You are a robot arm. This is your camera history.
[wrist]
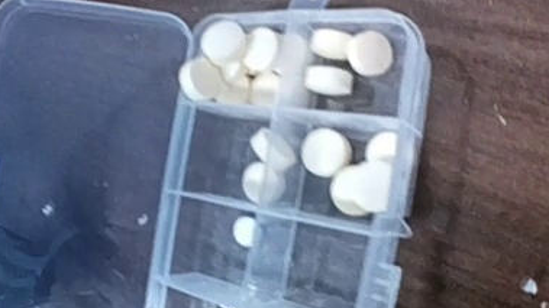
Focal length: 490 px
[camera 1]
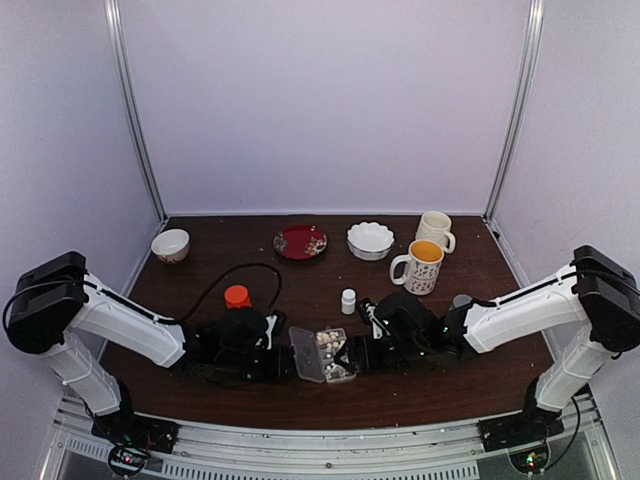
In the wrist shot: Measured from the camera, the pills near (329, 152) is 0.118 m away.
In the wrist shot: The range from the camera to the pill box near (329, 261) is 0.120 m.
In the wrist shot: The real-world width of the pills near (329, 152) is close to 0.012 m.
